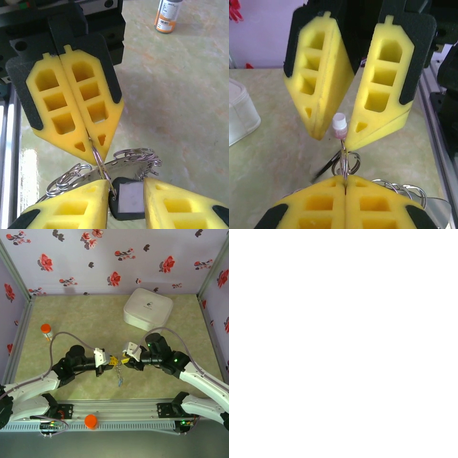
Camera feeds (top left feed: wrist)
- Which gripper-frame move puts the fingers right at the black-and-silver key at (128,198) in inches?
- Right 0.0 in, down 0.0 in, back 0.2 in.
